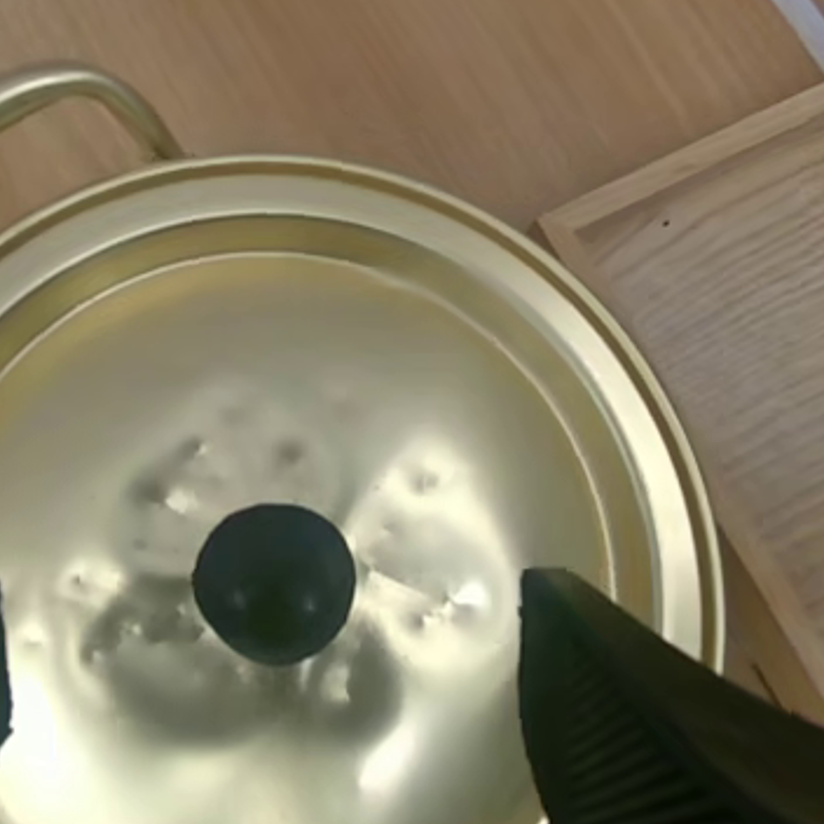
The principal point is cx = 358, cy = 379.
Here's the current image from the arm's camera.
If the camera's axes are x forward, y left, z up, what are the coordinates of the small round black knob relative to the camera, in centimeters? (14.2, 1.3, -3.0)
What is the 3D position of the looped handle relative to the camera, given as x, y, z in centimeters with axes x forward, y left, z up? (16.9, 6.4, 5.3)
